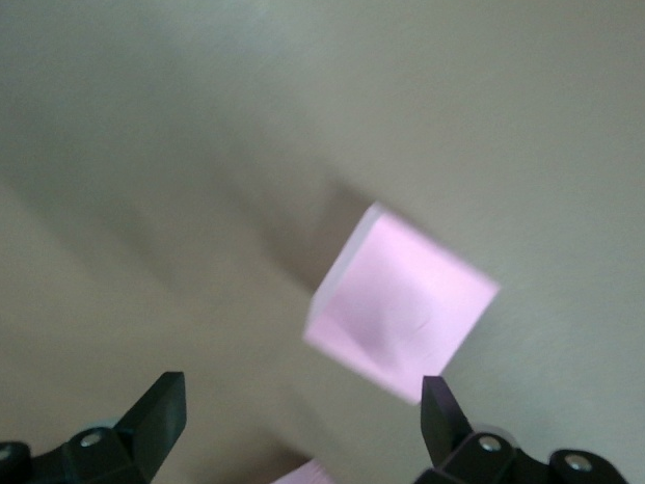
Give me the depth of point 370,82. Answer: 21.4 centimeters
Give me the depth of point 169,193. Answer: 22.8 centimeters
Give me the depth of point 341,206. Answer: 22.5 centimeters
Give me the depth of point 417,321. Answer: 17.3 centimeters
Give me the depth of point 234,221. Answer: 22.9 centimeters
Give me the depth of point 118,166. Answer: 22.8 centimeters
